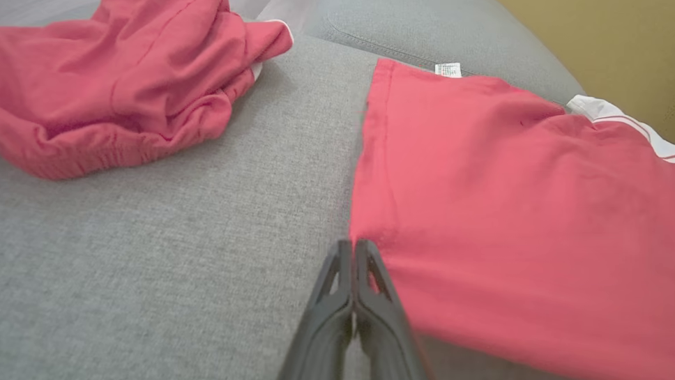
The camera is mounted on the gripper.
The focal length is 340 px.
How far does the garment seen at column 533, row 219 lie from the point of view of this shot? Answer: Depth: 194 mm.
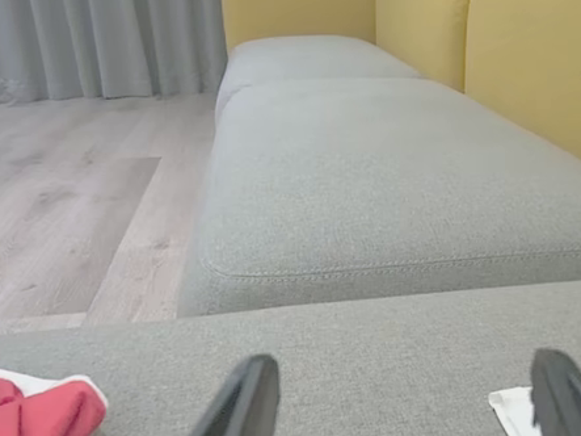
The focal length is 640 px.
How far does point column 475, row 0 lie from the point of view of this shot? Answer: Depth: 1543 mm.
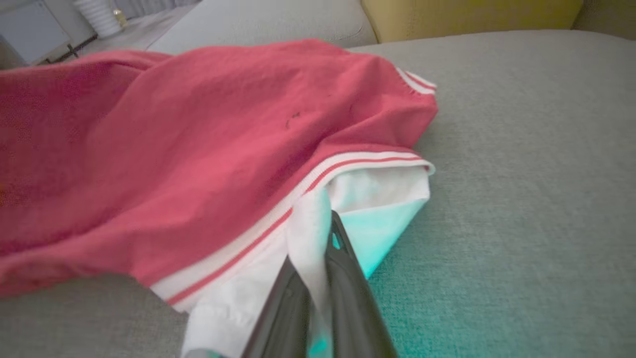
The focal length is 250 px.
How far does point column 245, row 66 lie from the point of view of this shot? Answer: Depth: 148 mm.
